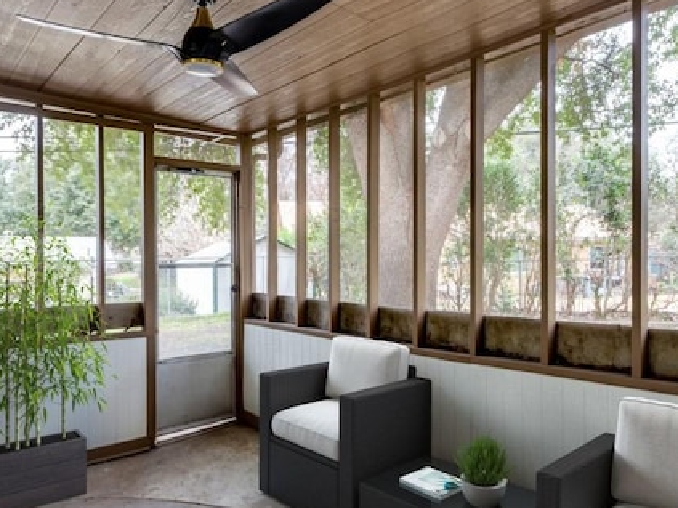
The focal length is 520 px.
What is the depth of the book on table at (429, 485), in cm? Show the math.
Opposite edges: (406, 474), (457, 493)
Physical span ~ 26.3 cm
Span in pixels = sqrt((457 - 406)**2 + (493 - 474)**2) = 54 px
Depth = focal length * physical span / span in pixels = 520 * 26.3 / 54 = 253.3 cm
